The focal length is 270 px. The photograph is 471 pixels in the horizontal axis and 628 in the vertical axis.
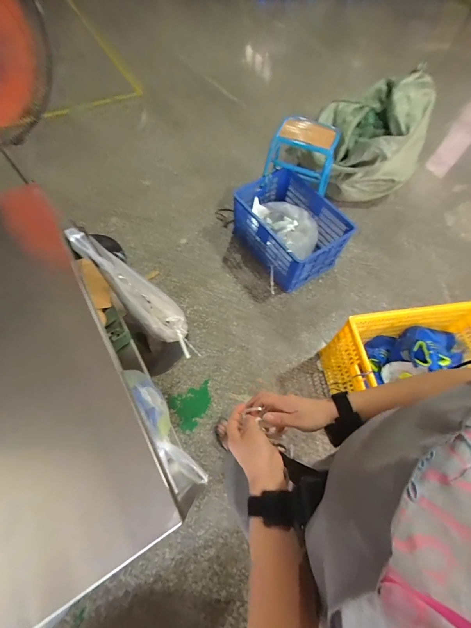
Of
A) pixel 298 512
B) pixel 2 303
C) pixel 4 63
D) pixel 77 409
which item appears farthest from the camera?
pixel 77 409

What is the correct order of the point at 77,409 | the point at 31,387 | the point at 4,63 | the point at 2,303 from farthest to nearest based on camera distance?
the point at 77,409, the point at 31,387, the point at 2,303, the point at 4,63

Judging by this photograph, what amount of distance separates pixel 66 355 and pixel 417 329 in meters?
1.789

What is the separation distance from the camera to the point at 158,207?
1.842 metres

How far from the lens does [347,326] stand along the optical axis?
1058 millimetres

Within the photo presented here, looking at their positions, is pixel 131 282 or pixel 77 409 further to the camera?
pixel 77 409

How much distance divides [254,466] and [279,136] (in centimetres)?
170.0

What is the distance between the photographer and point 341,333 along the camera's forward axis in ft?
3.821

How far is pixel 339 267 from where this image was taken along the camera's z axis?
165.4 cm

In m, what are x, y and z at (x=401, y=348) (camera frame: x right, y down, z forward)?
(0.720, 0.152, 1.163)

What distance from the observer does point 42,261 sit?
1223 millimetres

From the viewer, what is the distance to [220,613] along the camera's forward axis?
97.7 cm

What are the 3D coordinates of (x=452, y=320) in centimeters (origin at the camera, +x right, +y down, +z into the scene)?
(100.1, 2.8, 123.4)

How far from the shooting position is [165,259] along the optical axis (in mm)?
1623

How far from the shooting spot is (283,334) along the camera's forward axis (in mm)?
1453

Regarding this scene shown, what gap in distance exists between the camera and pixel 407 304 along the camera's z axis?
1.617 m

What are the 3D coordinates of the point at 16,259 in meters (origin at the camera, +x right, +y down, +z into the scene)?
(-0.949, -0.235, 1.162)

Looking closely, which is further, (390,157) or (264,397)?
(390,157)

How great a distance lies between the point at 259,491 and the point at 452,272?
1.985 m

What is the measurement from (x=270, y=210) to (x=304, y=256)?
0.342 meters

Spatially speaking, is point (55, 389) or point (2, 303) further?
point (55, 389)

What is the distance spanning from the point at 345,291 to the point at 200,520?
136.0cm

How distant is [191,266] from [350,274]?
979 mm
